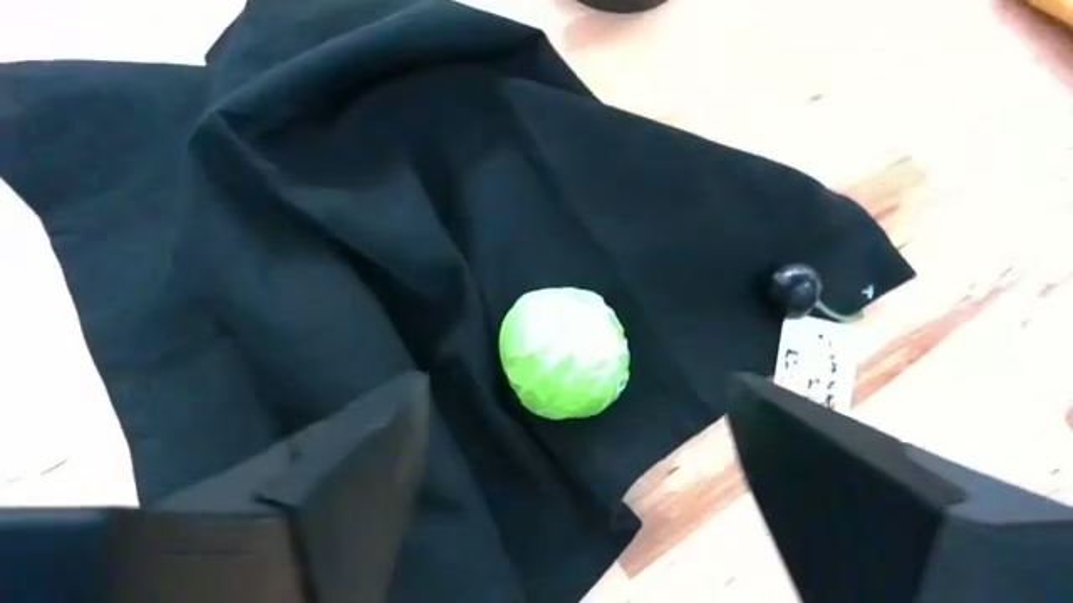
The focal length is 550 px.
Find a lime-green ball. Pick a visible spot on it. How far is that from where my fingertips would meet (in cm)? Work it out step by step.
Where the fingertips would meet: at (590, 401), depth ≈ 11.0 cm
Lime-green ball: at (564, 349), depth ≈ 18.7 cm
Ahead = object depth − fingertip depth = 18.7 − 11.0 = 7.7 cm
Right of the fingertips ≈ -0.2 cm
Down from the fingertips ≈ -0.4 cm
Straight-line distance = √(ahead² + right² + down²) = √(7.7² + (-0.2)² + (-0.4)²) = 7.7 cm
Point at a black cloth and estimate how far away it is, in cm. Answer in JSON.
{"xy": [311, 200], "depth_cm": 18.8}
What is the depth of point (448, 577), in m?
0.190
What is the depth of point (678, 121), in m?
0.258
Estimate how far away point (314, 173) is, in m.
0.192
